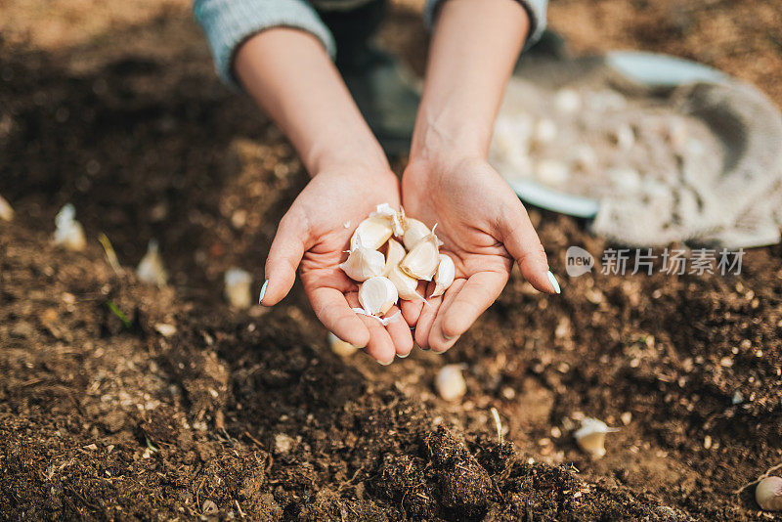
Physically, the white garlic clove at (397, 273) is about 1.8 in in length.
Side to side, the width of the pile of garlic cloves is about 2.7 in.
The actual distance between the white garlic clove at (397, 273) and the garlic clove on soil at (592, 436) is close to 7.7 in.
